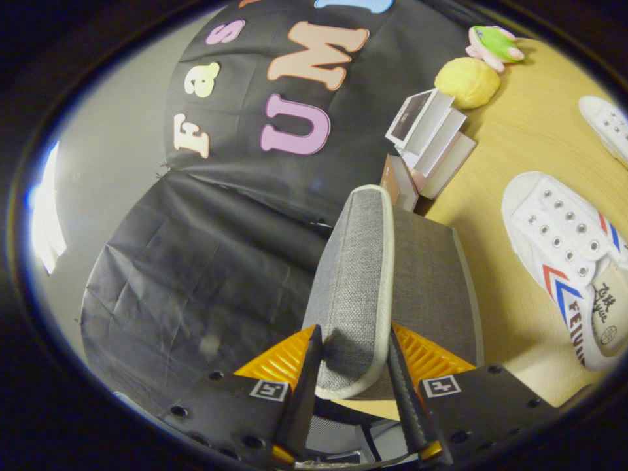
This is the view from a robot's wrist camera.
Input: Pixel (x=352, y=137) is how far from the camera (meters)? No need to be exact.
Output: Roughly 0.79 m.
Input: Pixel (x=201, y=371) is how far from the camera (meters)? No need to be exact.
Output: Roughly 0.59 m.
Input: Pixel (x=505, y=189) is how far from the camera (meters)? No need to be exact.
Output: Roughly 0.20 m.
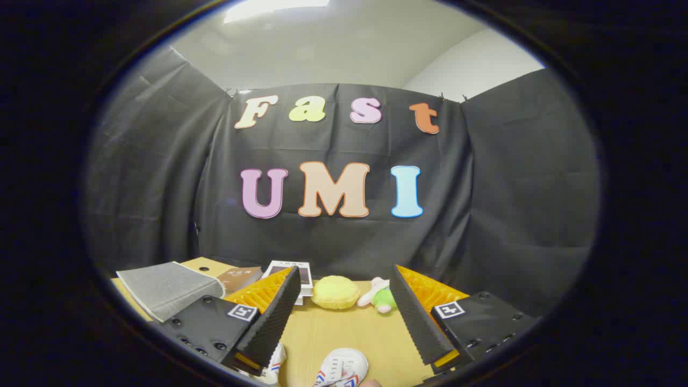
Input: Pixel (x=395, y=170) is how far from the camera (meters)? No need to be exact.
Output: Roughly 0.92 m.
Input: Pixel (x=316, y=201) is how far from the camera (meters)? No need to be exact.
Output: Roughly 0.92 m.
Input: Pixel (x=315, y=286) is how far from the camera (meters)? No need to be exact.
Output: Roughly 0.52 m.
